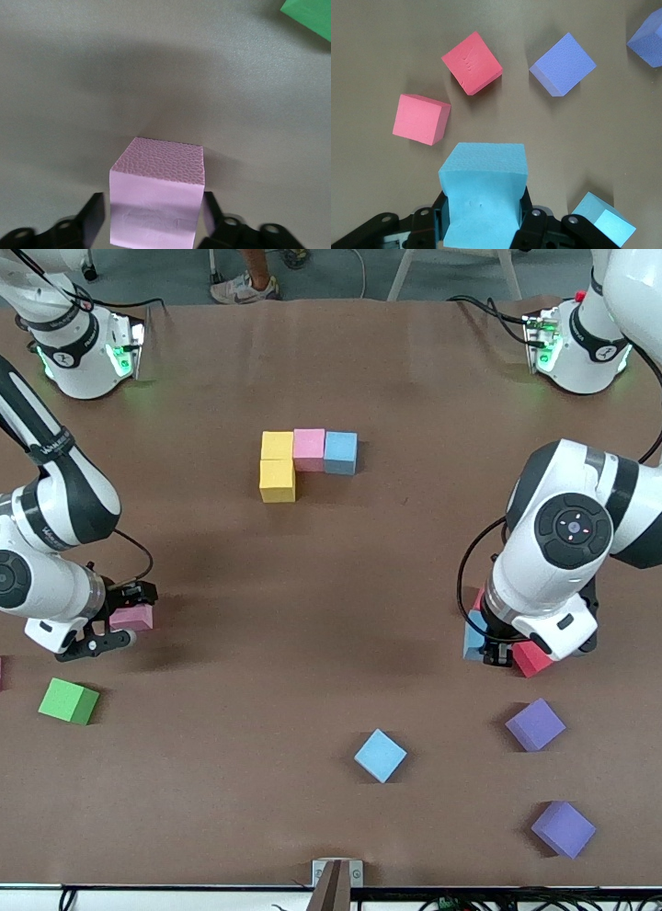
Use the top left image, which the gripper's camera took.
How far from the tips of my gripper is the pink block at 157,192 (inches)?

1.8

